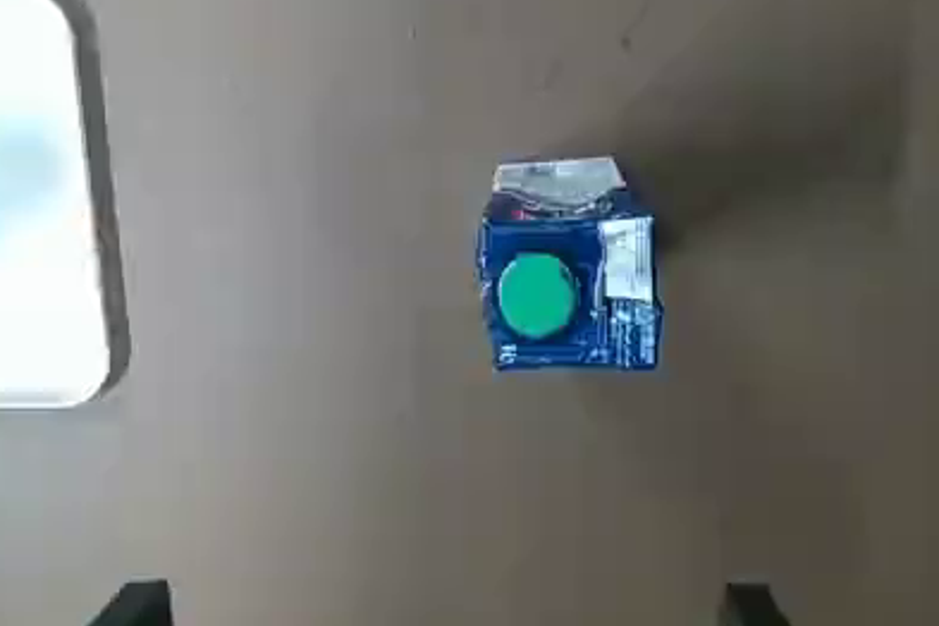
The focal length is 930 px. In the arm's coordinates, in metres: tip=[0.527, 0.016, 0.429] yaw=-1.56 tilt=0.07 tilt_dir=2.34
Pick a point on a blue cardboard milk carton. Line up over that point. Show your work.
Blue cardboard milk carton: pixel (562, 249)
Where the gripper would land: (516, 308)
Error right in the picture: about 0.019 m
Error up in the picture: about 0.025 m
Picture right, in the arm's axes = (cos(yaw), sin(yaw)) = (cos(-1.56), sin(-1.56)) = (0.011, -1.000)
Picture up, in the arm's axes = (-sin(yaw), cos(yaw)) = (1.000, 0.011)
Move = error right * picture right + error up * picture up = 0.019 * (0.011, -1.000) + 0.025 * (1.000, 0.011) = (0.025, -0.019) m
New position = tip + move = (0.527, 0.016) + (0.025, -0.019) = (0.552, -0.003) m
Length of the move = sqrt(0.025^2 + (-0.019)^2) = 0.031 m
Lined up before moving (within 0.02 m)? 0.031 >= 0.02, so no
